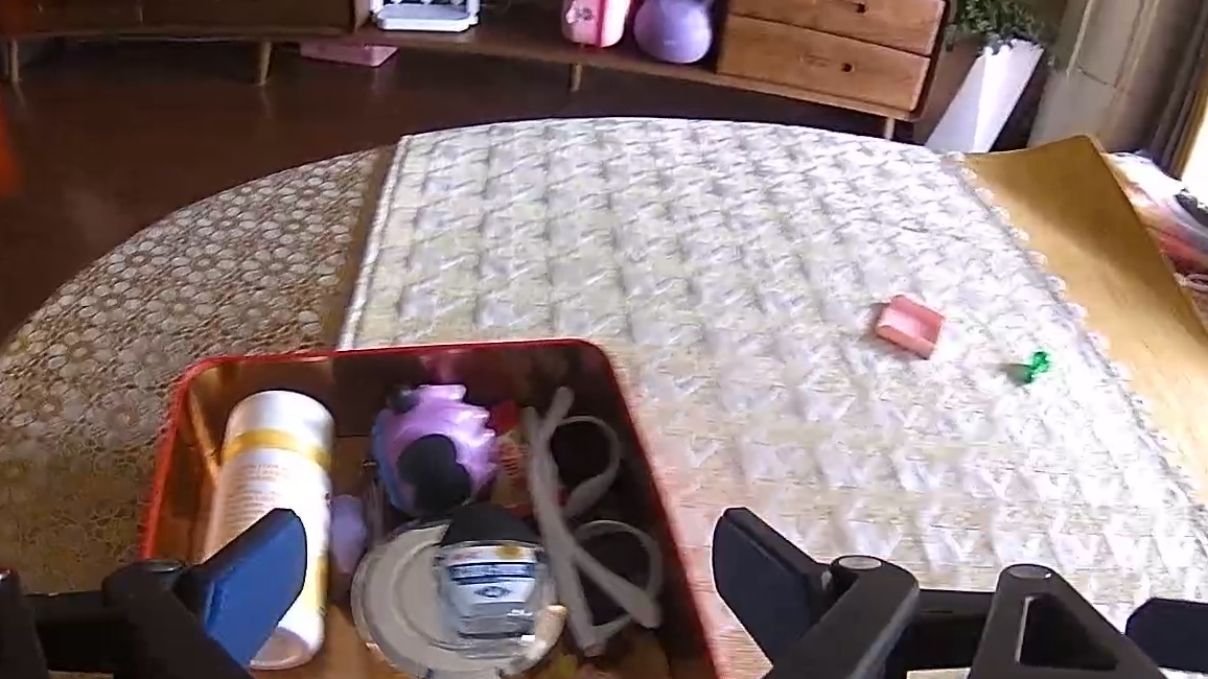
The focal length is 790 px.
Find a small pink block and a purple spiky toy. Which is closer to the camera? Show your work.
Small pink block: pixel (909, 325), depth: about 45.6 cm
Purple spiky toy: pixel (437, 448), depth: about 29.4 cm
Compare the depths: 29.4 < 45.6
Answer: purple spiky toy
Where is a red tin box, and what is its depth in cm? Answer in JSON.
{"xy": [640, 477], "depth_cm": 29.6}
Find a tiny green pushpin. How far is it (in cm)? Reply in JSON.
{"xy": [1029, 367], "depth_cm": 43.6}
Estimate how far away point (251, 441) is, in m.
0.293
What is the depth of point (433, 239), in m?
0.497
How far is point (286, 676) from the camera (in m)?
0.260
